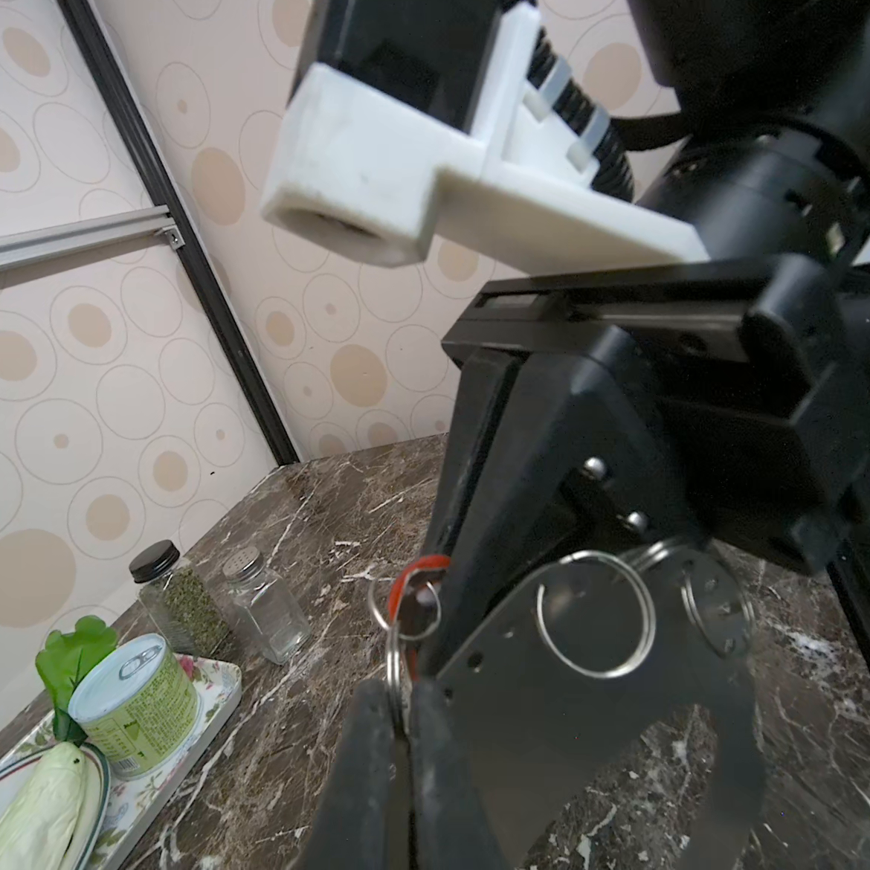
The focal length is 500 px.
Only counting the approach direction, the floral tray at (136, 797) is forward of the fingertip plane by 148 mm.
To aim the arm at the floral tray, jog it 182 mm left and 295 mm down.
